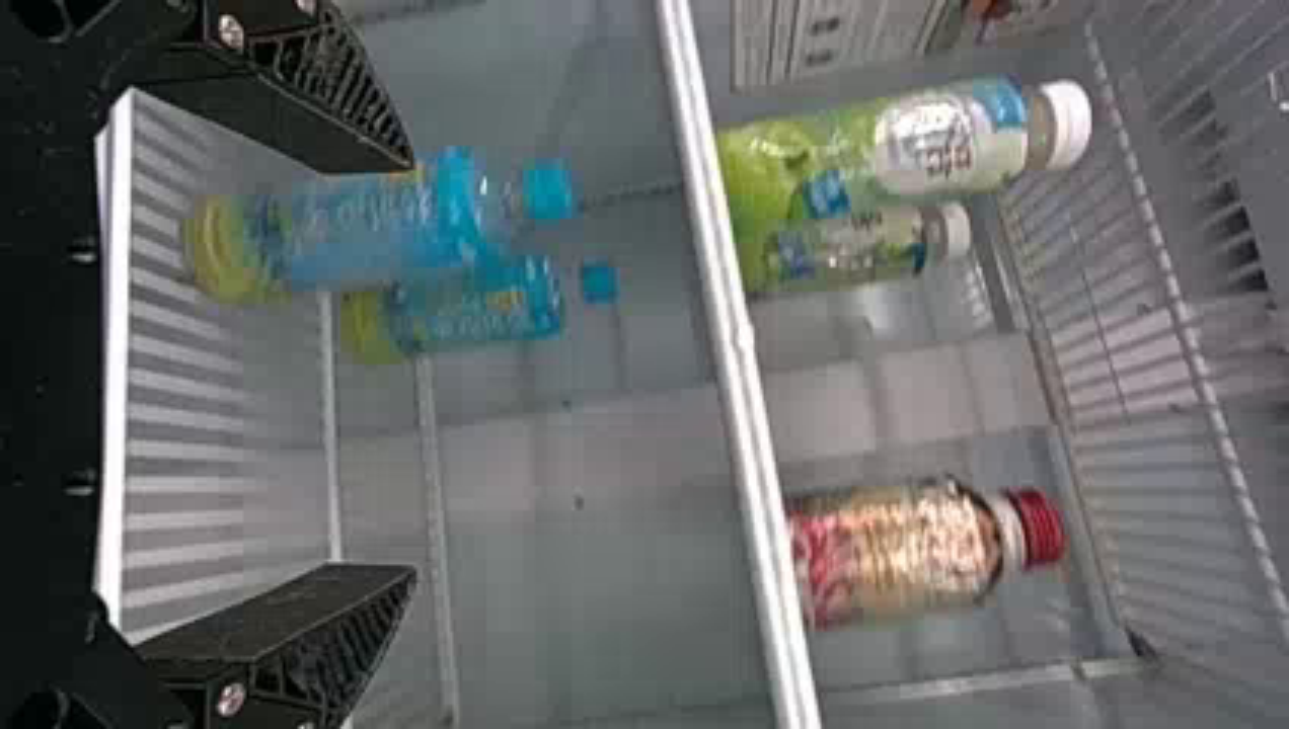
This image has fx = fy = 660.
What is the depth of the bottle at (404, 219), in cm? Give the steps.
Real size: about 20.7 cm
Edges: (192, 263), (570, 186)
Size in the image = sqrt((570 - 192)^2 + (263 - 186)^2) = 386 px
Distance = focal length * real size / size in the image = 660 * 20.7 / 386 = 35.4 cm
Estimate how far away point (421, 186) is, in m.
0.336
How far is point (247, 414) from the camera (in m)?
0.388
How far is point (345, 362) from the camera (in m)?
0.498
